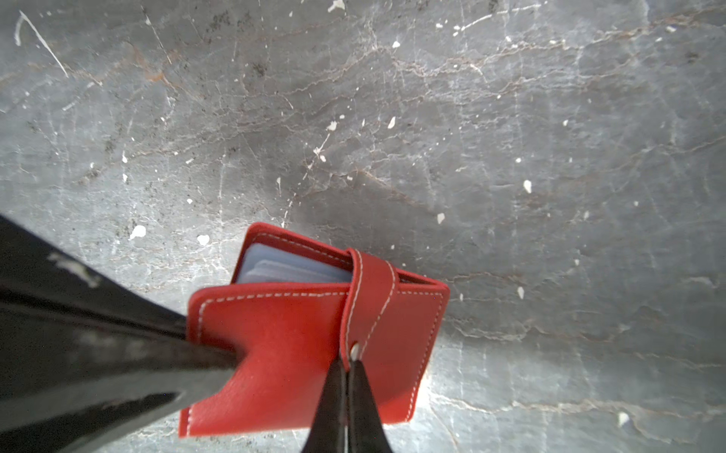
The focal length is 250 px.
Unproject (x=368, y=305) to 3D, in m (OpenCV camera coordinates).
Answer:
(0.008, 0.029, 0.099)

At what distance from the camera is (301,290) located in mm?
89

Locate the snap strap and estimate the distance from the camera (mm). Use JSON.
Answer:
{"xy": [371, 289], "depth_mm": 99}

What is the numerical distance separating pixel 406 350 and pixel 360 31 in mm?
176

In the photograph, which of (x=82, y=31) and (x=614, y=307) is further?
(x=82, y=31)

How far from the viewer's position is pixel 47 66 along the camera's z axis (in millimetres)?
198

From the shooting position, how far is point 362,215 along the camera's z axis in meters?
0.160

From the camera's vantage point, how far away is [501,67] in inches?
5.86

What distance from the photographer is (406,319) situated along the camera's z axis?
0.364 feet

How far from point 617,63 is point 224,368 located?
234mm

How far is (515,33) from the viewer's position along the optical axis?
0.486 ft

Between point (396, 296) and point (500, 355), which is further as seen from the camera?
point (500, 355)

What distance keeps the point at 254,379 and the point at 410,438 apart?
0.116 metres

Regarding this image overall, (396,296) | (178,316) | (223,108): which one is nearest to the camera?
(178,316)

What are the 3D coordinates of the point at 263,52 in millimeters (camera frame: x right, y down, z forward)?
(-57, -109, 171)

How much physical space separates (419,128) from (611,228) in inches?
4.62

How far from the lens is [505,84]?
148 millimetres

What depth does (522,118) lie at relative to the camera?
0.482 feet
